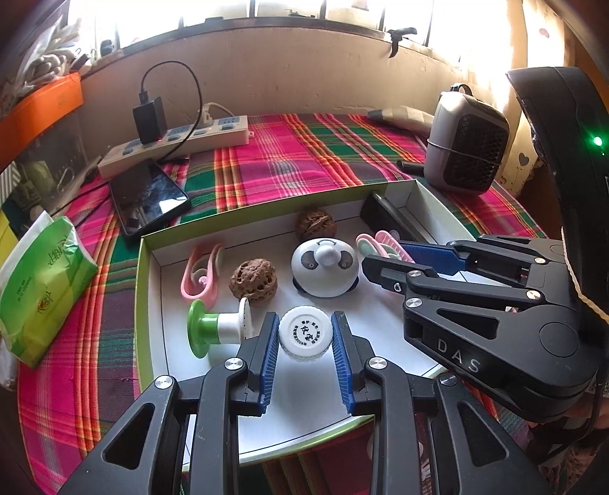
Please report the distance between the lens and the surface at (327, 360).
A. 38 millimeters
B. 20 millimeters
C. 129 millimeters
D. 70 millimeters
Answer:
C.
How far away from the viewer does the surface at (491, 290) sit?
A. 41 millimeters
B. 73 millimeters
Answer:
B.
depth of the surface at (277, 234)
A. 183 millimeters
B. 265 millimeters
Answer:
A.
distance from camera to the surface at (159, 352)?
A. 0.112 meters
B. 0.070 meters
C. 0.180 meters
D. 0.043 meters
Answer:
A.
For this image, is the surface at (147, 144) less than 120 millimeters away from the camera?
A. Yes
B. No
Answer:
B.
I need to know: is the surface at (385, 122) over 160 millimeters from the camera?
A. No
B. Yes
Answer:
B.
